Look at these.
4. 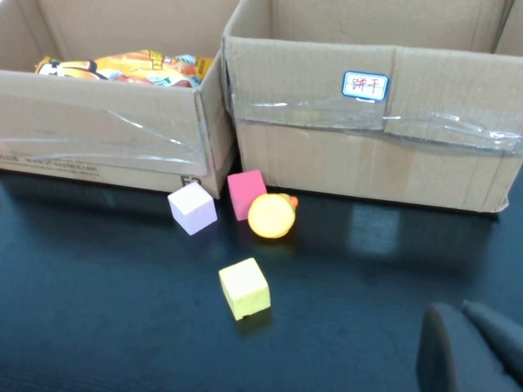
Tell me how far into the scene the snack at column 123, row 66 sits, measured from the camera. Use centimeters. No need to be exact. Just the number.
61
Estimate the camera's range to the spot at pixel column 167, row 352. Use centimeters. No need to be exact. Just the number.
44
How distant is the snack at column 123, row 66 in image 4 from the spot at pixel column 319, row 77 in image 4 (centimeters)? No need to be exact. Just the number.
28
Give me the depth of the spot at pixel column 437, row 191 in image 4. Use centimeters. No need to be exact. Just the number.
52
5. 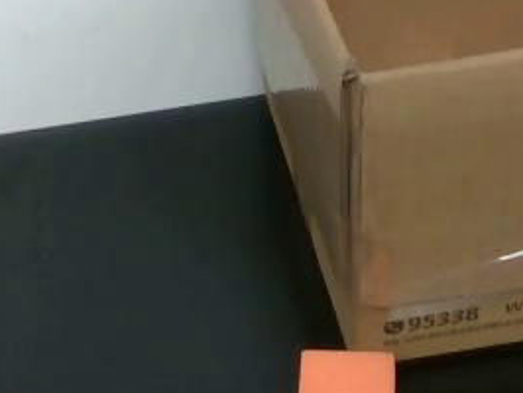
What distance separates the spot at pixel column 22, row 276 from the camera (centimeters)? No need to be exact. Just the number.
57
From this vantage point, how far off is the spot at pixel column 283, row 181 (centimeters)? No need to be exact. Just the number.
62
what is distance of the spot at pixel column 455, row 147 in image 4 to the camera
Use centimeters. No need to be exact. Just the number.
47
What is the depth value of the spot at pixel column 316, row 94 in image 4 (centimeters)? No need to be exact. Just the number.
45
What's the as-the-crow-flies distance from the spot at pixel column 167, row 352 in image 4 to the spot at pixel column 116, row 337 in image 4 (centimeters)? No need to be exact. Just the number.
5
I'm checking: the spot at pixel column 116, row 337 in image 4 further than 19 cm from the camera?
yep
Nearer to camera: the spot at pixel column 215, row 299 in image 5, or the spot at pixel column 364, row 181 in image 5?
spot at pixel column 364, row 181 in image 5
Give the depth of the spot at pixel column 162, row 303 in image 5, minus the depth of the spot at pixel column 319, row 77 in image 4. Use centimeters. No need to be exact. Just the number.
11
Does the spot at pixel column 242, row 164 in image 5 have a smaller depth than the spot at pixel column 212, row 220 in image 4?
nope
